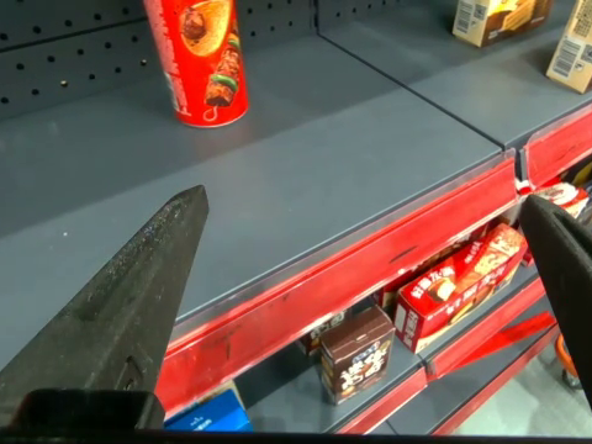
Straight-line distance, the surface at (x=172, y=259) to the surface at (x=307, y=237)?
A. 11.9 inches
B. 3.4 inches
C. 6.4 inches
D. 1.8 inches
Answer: C
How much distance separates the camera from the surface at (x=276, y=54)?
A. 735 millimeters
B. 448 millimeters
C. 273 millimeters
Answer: B
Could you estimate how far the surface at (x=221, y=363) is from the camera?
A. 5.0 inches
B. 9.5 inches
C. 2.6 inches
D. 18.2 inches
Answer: B
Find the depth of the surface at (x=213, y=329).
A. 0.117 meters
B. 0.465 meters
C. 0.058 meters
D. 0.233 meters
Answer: D
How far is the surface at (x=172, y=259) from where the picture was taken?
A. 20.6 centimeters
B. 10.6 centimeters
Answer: B
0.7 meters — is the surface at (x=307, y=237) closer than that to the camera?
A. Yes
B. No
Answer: A
